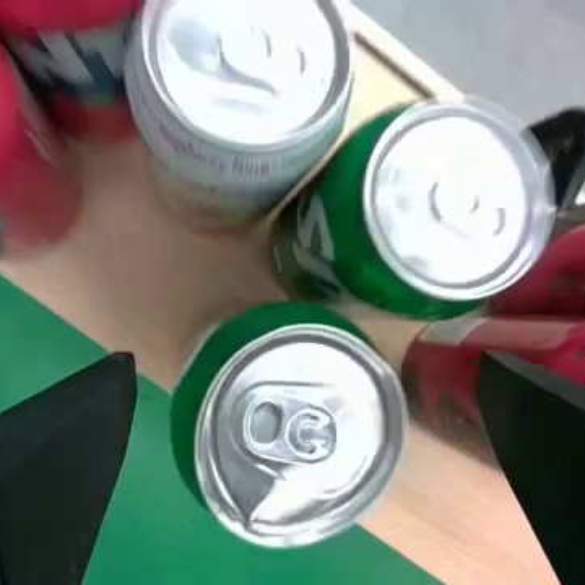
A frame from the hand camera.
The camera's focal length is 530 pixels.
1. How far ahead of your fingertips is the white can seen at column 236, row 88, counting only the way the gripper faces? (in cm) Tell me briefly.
4.5 cm forward.
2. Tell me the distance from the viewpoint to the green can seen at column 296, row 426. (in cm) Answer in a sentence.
I'd estimate 13.2 cm.
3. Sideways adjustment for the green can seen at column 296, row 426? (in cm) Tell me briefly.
Looks like 0.4 cm left.
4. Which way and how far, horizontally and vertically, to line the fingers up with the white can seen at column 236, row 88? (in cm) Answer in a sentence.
Go 1.9 cm left and 5.6 cm up.
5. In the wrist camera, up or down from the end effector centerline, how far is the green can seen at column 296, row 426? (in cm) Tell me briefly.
About 2.3 cm down.
